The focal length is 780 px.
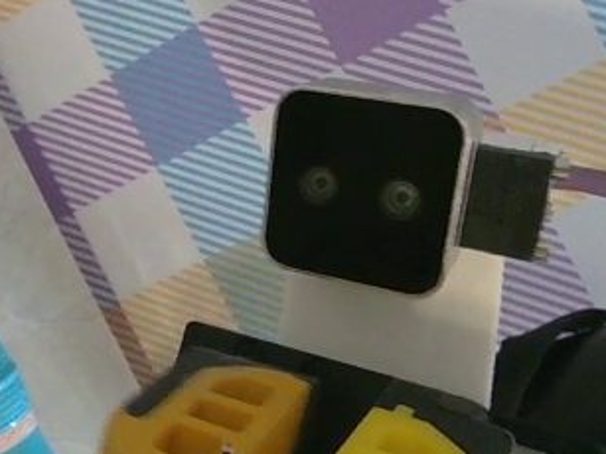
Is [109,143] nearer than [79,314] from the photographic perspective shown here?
No

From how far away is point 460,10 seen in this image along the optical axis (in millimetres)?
605

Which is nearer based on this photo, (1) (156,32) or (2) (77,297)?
(2) (77,297)

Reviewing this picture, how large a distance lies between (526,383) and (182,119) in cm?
46.3

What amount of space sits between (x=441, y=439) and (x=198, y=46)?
1.778 feet

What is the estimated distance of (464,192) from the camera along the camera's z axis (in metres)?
0.17

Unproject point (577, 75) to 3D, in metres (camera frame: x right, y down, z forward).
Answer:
(0.204, -0.113, 0.603)

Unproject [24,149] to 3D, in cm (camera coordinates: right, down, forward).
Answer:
(-24.8, -6.9, 66.8)

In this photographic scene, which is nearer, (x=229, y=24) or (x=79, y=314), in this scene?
(x=79, y=314)

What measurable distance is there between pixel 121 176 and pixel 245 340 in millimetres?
508

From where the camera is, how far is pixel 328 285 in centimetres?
18.2

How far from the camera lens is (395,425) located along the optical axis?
14.2 cm

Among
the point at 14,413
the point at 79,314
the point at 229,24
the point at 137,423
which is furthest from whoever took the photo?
the point at 229,24

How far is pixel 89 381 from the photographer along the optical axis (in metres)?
0.55

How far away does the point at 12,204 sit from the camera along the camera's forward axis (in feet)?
1.82

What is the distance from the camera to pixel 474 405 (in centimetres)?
16.4

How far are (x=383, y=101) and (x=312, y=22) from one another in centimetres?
47.6

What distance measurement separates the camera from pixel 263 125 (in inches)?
25.14

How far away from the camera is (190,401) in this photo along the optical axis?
0.446 ft

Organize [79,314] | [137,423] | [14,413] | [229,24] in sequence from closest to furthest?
[137,423] < [14,413] < [79,314] < [229,24]

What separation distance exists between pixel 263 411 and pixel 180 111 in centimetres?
53.1

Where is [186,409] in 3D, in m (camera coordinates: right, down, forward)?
(-0.020, 0.032, 0.133)
